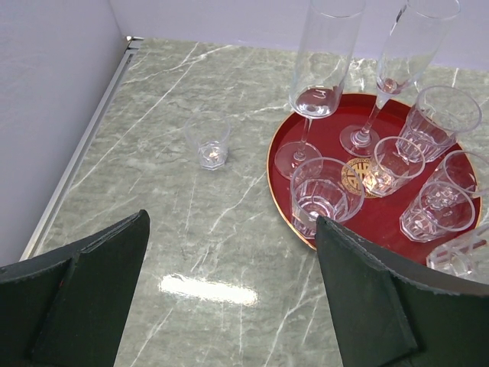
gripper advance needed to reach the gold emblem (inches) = 9
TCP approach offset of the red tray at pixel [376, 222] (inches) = 6
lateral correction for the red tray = right
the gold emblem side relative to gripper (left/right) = right
